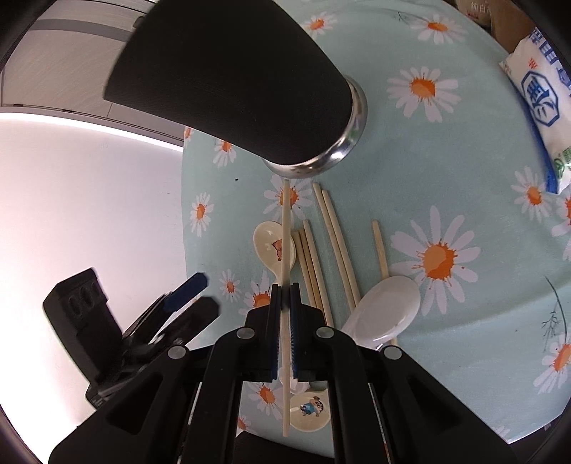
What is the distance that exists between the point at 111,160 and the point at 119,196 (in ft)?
0.913

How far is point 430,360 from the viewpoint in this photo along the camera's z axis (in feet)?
0.350

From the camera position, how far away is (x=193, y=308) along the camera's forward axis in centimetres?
13.6

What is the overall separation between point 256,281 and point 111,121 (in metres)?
1.602

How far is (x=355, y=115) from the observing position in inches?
5.81

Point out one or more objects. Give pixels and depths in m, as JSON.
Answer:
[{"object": "white spoon", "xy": [384, 310], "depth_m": 0.120}]

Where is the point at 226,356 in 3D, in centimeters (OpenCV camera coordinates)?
(-1.9, 4.0, 6.5)

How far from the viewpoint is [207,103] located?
3.71 inches

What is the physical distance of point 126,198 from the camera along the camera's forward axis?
115.5 cm

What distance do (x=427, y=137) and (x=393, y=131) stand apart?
0.027 metres

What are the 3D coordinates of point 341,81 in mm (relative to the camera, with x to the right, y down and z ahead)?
(44, -117, 130)

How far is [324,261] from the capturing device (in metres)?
0.166

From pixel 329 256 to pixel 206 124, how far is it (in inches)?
4.99

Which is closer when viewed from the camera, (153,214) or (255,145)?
(255,145)

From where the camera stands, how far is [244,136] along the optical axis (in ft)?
0.432

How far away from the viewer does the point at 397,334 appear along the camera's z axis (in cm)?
11.5

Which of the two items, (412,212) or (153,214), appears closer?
(412,212)
